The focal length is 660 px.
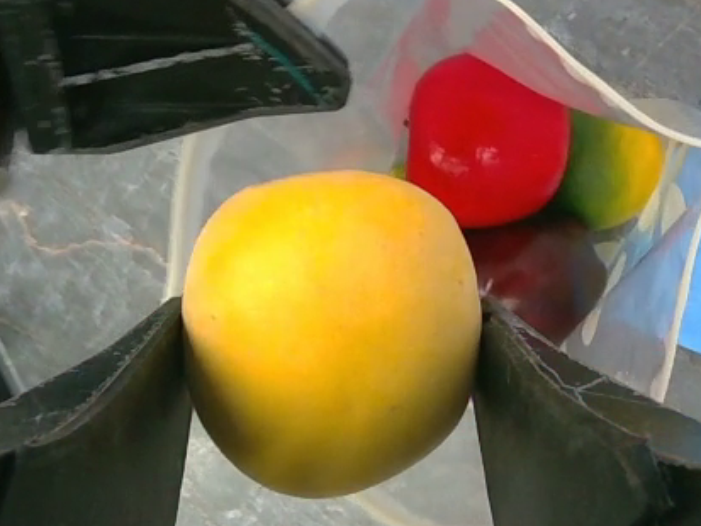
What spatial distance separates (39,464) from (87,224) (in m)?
0.429

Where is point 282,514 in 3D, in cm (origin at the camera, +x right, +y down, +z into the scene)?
(-4.0, 14.9, 39.8)

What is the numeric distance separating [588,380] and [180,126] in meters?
0.124

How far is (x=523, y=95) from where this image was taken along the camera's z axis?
28.2cm

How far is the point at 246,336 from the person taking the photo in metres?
0.111

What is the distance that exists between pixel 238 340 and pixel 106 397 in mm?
27

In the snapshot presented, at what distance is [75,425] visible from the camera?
3.15 inches

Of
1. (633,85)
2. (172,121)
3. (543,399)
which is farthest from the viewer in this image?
(633,85)

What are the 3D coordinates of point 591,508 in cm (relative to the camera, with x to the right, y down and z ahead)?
(2.8, 2.8, 7.8)

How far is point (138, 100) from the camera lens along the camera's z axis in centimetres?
16.8

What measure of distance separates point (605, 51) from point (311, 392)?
35.3cm

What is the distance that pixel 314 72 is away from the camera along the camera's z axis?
17.6cm

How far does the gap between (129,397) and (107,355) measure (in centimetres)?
1.3

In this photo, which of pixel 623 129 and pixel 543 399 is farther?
pixel 623 129

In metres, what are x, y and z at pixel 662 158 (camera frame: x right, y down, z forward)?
(0.151, -0.051, 0.318)

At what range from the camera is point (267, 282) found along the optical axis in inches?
4.34

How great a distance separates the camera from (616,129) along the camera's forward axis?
30.5cm

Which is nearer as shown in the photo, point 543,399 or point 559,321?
point 543,399

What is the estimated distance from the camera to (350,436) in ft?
0.369

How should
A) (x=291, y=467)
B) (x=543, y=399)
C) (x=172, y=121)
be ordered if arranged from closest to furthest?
1. (x=543, y=399)
2. (x=291, y=467)
3. (x=172, y=121)

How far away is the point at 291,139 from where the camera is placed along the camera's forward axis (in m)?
0.430

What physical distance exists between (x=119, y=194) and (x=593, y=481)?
1.432 feet
